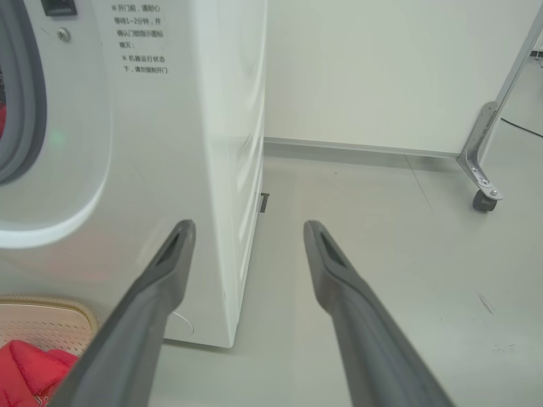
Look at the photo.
Query: Point x=301, y=106 vs point x=188, y=162: is the first one farther from the camera?
Result: yes
Query: What's the distance between the washing machine located at x=170, y=141 and the caster located at x=483, y=192?
Result: approximately 794mm
Query: What is the depth value of the washing machine located at x=170, y=141?
Result: approximately 186mm
Query: distance camera point x=518, y=228
Result: approximately 715mm
Query: Where along the depth axis is the caster located at x=483, y=192, counting from the camera?
Result: approximately 728mm
Query: Point x=395, y=128 or point x=469, y=60, farther from camera?
Result: point x=395, y=128
